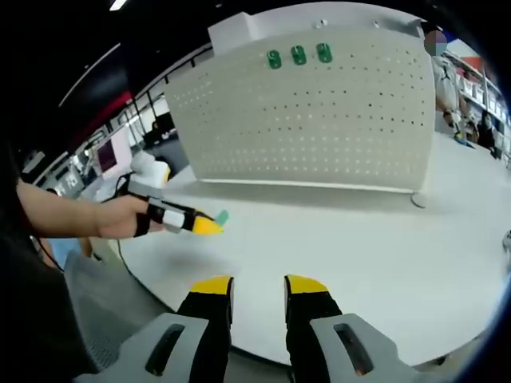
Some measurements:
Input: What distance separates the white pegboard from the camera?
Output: 281mm
